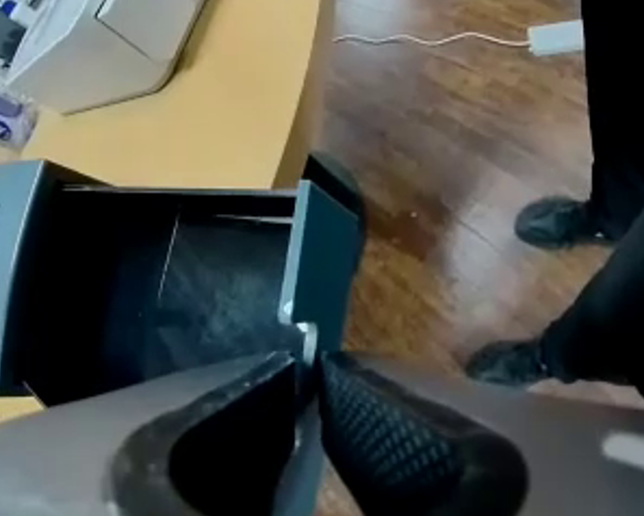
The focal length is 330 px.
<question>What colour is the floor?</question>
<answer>The floor is brown.</answer>
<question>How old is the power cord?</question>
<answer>Can't tell from the photo.</answer>
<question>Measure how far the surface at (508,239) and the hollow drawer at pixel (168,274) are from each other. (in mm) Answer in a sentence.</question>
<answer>The hollow drawer at pixel (168,274) lies at a distance from the surface at (508,239) of about 940 mm.</answer>
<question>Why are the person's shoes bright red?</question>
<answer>They aren't red; they're black.</answer>
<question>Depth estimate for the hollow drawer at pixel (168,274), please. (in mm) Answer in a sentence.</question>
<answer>The camera is separated from the hollow drawer at pixel (168,274) by 160 mm.</answer>
